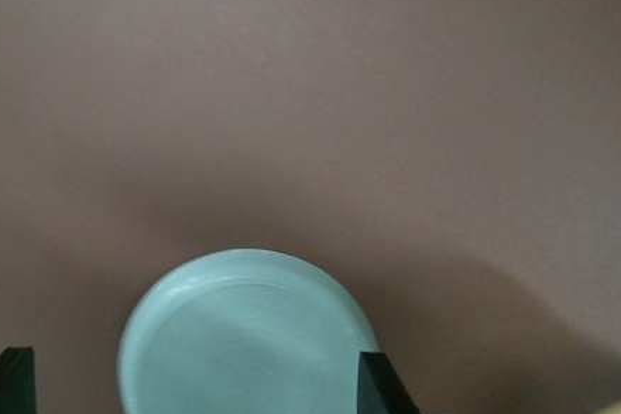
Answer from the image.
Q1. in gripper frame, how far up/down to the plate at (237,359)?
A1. down: 9.1 cm

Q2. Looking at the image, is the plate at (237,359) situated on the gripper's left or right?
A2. right

